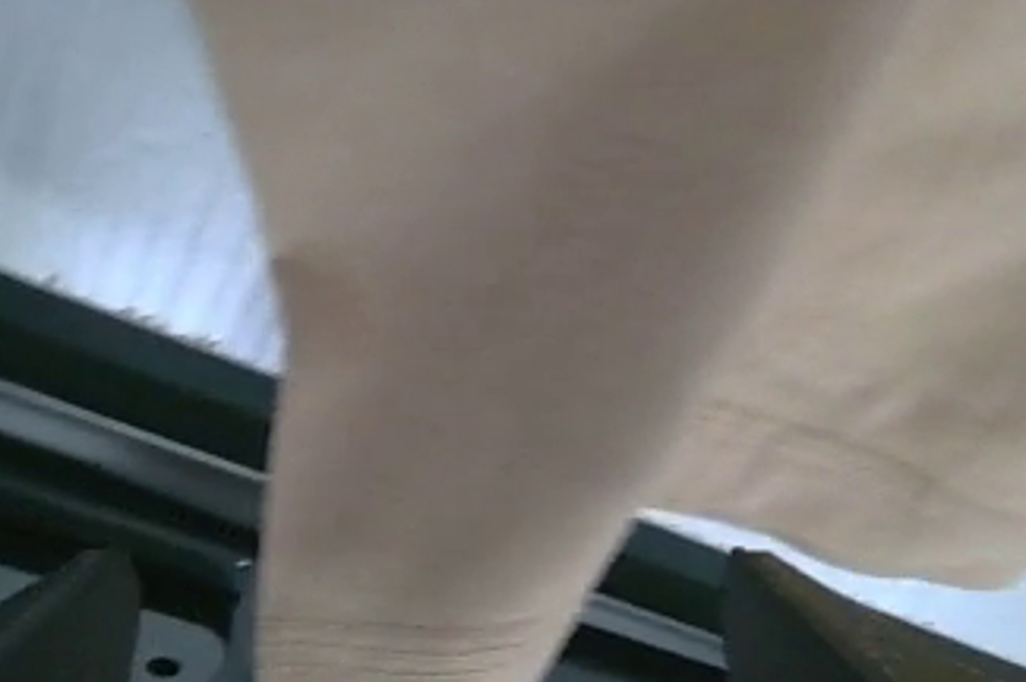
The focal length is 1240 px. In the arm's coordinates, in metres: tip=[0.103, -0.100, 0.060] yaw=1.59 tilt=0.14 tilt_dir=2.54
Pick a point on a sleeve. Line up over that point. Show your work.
Sleeve: pixel (430, 506)
Spot straight below the gripper: (401, 320)
Offset right in the picture: about 0.002 m
Offset up in the picture: about -0.029 m
Picture right, in the arm's axes = (cos(yaw), sin(yaw)) = (cos(1.59), sin(1.59)) = (-0.019, 1.000)
Picture up, in the arm's axes = (-sin(yaw), cos(yaw)) = (-1.000, -0.019)
Move = offset right * picture right + offset up * picture up = 0.002 * (-0.019, 1.000) + (-0.029) * (-1.000, -0.019) = (0.029, 0.003) m
Goal = tip + move = (0.103, -0.100) + (0.029, 0.003) = (0.132, -0.097) m
Distance to move = sqrt(0.029^2 + 0.003^2) = 0.029 m
Lined up to begin with (within 0.02 m)? 0.029 >= 0.02, so no
